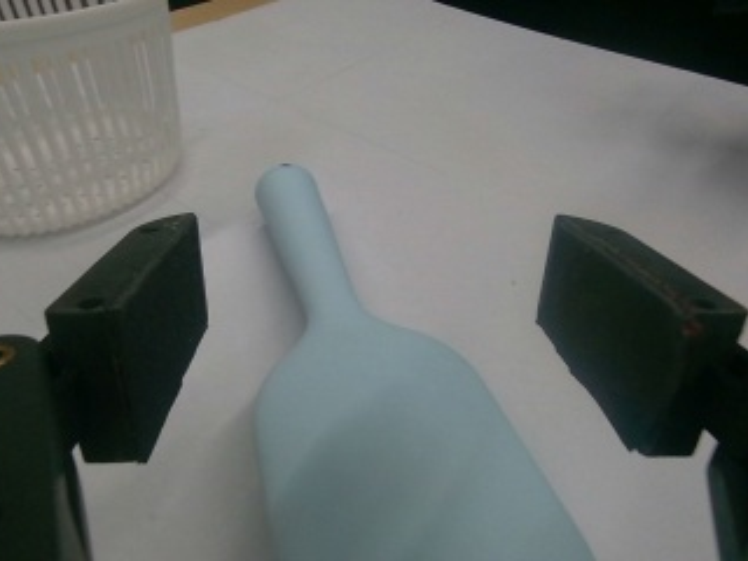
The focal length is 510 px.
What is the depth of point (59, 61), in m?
0.19
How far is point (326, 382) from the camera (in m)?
0.15
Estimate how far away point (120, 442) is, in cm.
7.7
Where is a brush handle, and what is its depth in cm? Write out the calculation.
Position in the image: (288, 195)
Edges: (280, 254), (332, 235)
Span in the image = sqrt((332 - 280)^2 + (254 - 235)^2) = 55 px
Actual span ≈ 2.3 cm
Depth = focal length * actual span / span in the image = 510 * 2.3 / 55 = 21.3 cm
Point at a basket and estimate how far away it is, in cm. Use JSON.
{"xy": [15, 108], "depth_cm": 19.6}
